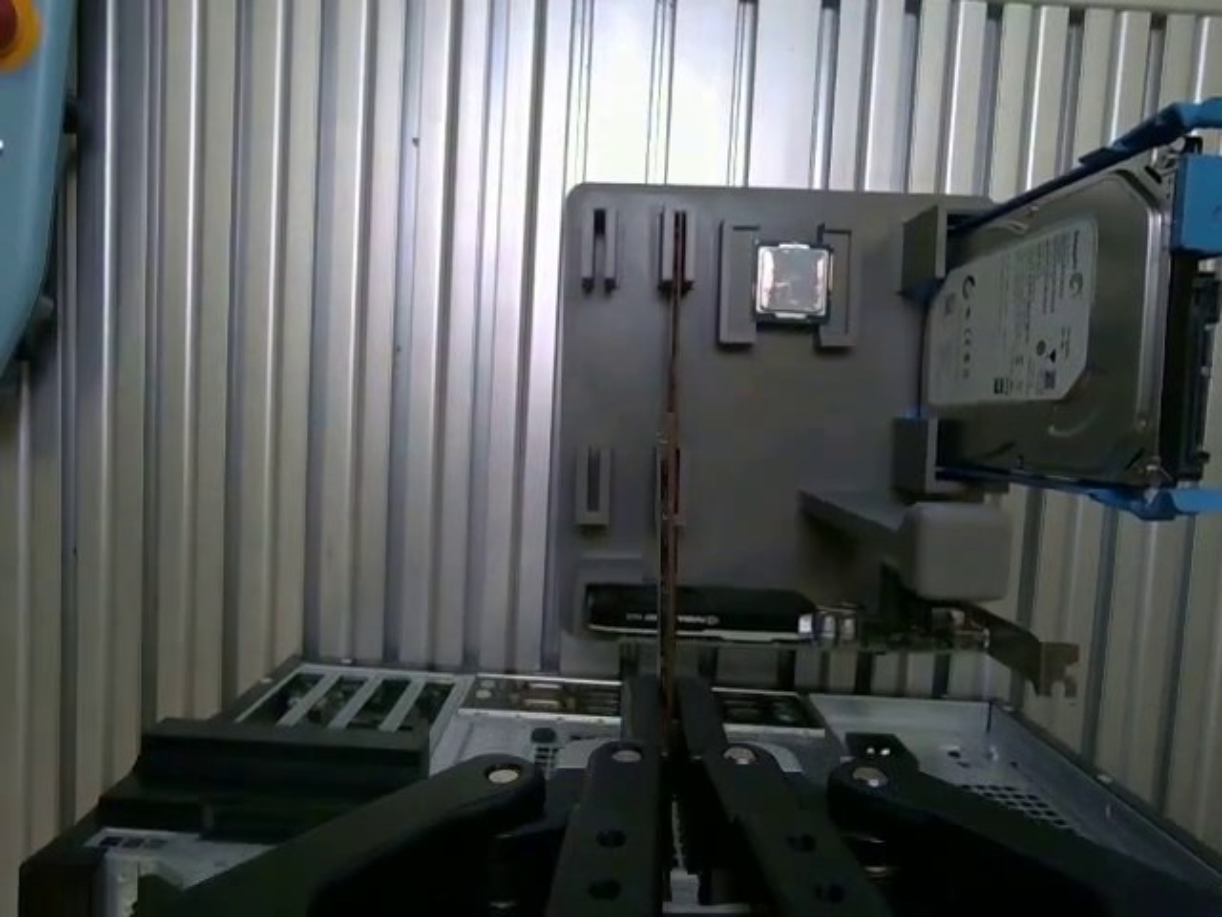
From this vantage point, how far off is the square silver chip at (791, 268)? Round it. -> roughly 34 cm
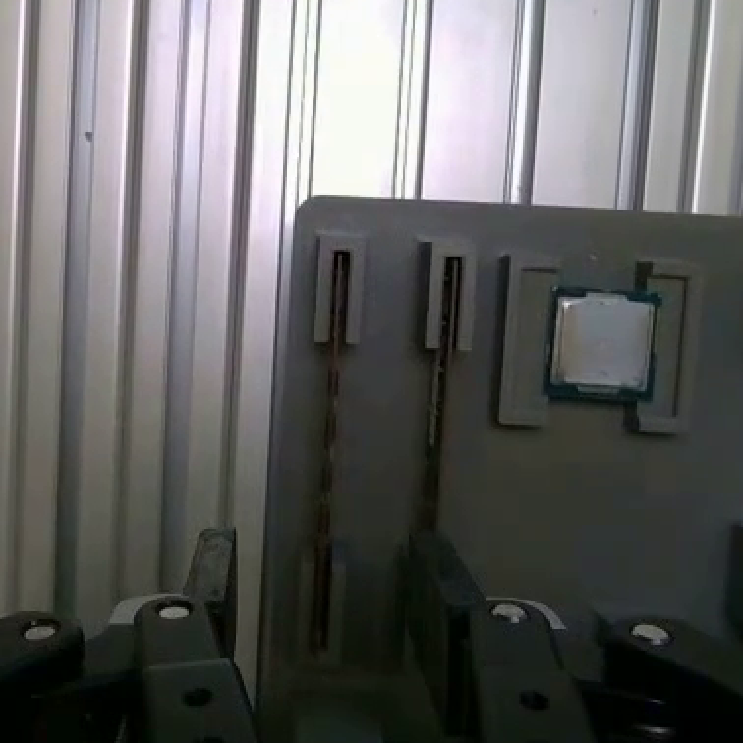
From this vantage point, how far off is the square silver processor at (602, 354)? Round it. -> roughly 26 cm
